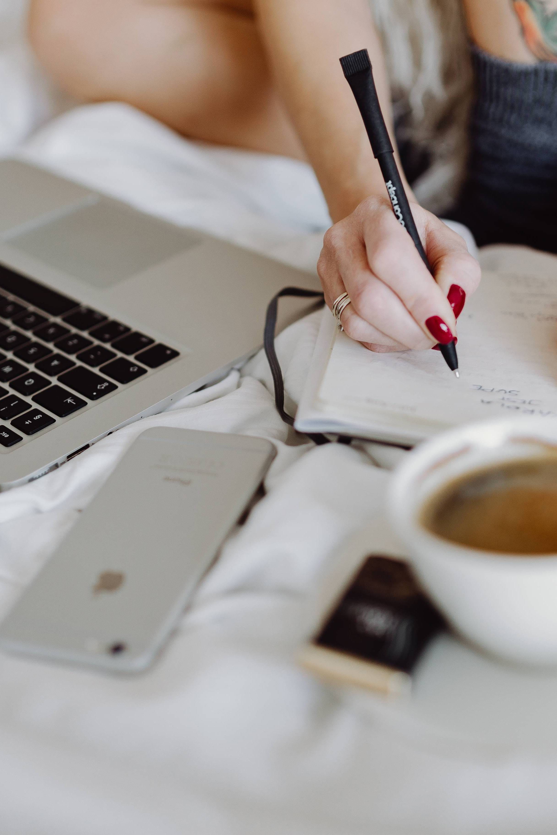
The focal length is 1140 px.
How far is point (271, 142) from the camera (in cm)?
72.9
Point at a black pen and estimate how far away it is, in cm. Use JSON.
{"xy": [387, 159], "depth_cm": 44.1}
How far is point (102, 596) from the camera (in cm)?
36.9
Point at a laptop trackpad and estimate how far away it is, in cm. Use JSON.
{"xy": [104, 243], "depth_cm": 59.5}
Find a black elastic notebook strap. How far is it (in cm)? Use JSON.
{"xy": [273, 352], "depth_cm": 48.3}
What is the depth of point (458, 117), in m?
0.695
